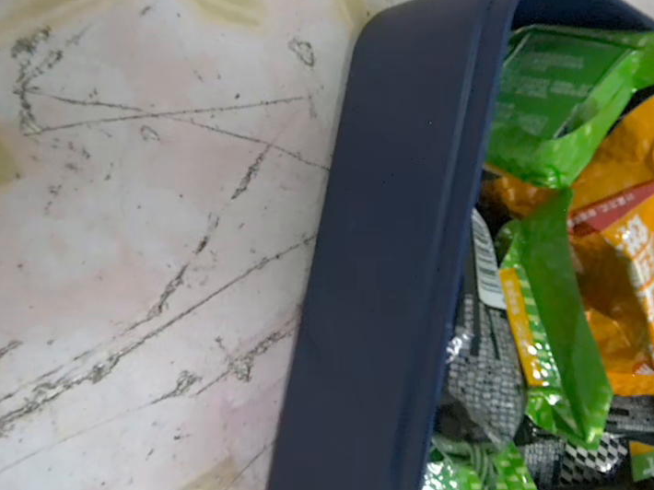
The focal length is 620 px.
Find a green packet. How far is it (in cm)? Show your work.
Pixel: (558, 352)
Edge pixels: (513, 333), (585, 318)
Apparent size = √((585 - 513)² + (333 - 318)²) = 74 px
Actual size ≈ 1.8 cm
Depth = focal length · actual size / apparent size = 620 · 1.8 / 74 = 15.1 cm
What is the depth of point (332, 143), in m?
0.194
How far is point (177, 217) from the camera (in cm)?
17.0
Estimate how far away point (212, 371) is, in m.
0.177
